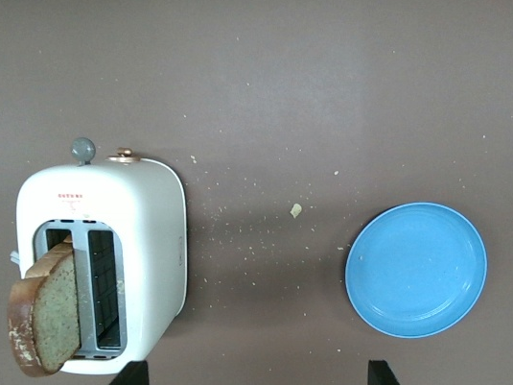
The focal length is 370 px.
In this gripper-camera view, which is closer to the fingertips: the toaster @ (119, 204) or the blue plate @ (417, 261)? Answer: toaster
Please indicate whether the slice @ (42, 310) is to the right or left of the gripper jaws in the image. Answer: left
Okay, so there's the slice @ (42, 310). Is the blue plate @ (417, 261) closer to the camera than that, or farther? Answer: farther
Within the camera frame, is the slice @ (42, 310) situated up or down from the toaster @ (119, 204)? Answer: down
